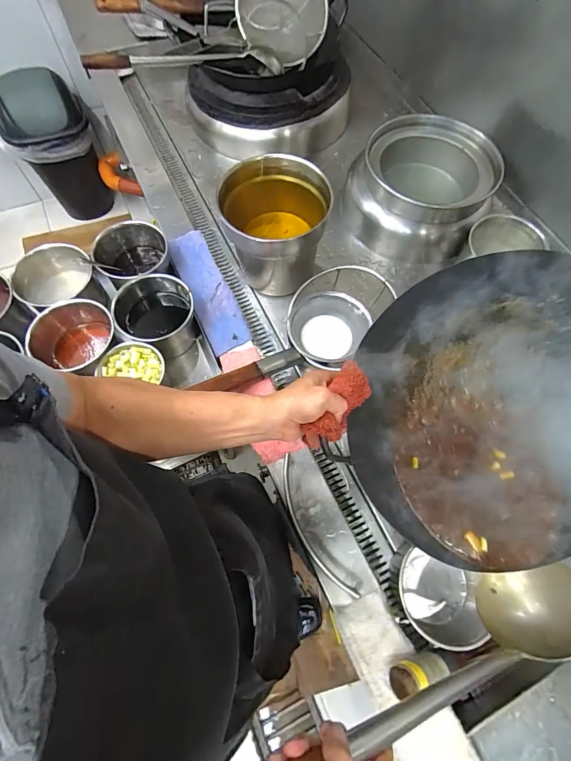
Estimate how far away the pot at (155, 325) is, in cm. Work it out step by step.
Edge pixels: (169, 274), (169, 380)
Actual span ≈ 22.8 cm
Apparent span = 380 - 274 = 106 px
Focal length ≈ 360 px
Distance from the camera = focal length · actual span / apparent span = 360 · 22.8 / 106 = 77.4 cm
